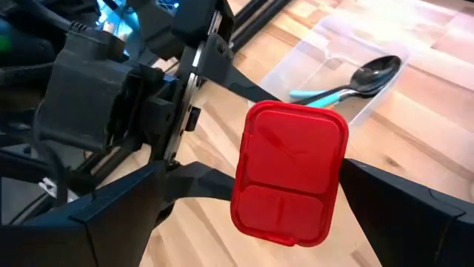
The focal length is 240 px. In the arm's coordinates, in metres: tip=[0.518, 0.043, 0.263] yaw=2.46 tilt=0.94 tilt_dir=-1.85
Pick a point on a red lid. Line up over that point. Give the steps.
Red lid: at (295, 136)
Going straight down, the gripper lands at: (260, 174)
Gap right in the image: about 0.018 m
Gap up in the image: about 0.014 m
Image right, in the arm's axes = (cos(yaw), sin(yaw)) = (cos(2.46), sin(2.46)) = (-0.777, 0.630)
Image up, in the arm's axes = (-sin(yaw), cos(yaw)) = (-0.630, -0.777)
Move = gap right * image right + gap up * image up = 0.018 * (-0.777, 0.630) + 0.014 * (-0.630, -0.777) = (-0.023, 0.000) m
New position = tip + move = (0.518, 0.043) + (-0.023, 0.000) = (0.495, 0.043) m
Distance to move = sqrt((-0.023)^2 + 0.000^2) = 0.023 m
Lined up to begin with (within 0.02 m)? 0.023 >= 0.02, so no
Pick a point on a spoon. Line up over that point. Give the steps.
Spoon: at (374, 74)
Going straight down, the gripper lands at: (260, 174)
Gap right in the image: about 0.092 m
Gap up in the image: about 0.197 m
Image right, in the arm's axes = (cos(yaw), sin(yaw)) = (cos(2.46), sin(2.46)) = (-0.777, 0.630)
Image up, in the arm's axes = (-sin(yaw), cos(yaw)) = (-0.630, -0.777)
Move = gap right * image right + gap up * image up = 0.092 * (-0.777, 0.630) + 0.197 * (-0.630, -0.777) = (-0.196, -0.095) m
New position = tip + move = (0.518, 0.043) + (-0.196, -0.095) = (0.322, -0.052) m
Distance to move = sqrt((-0.196)^2 + (-0.095)^2) = 0.218 m
Lined up to begin with (within 0.02 m)? 0.218 >= 0.02, so no
